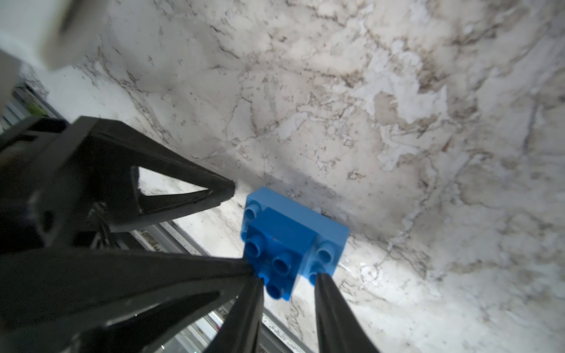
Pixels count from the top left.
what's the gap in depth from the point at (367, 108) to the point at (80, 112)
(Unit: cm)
Approximately 13.1 centimeters
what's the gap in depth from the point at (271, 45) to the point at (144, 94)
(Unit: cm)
Approximately 5.9 centimeters
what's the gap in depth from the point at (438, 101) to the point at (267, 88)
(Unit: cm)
Approximately 3.4 centimeters
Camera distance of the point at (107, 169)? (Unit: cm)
Approximately 9.9 centimeters
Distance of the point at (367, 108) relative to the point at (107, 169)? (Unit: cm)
Approximately 13.4 centimeters
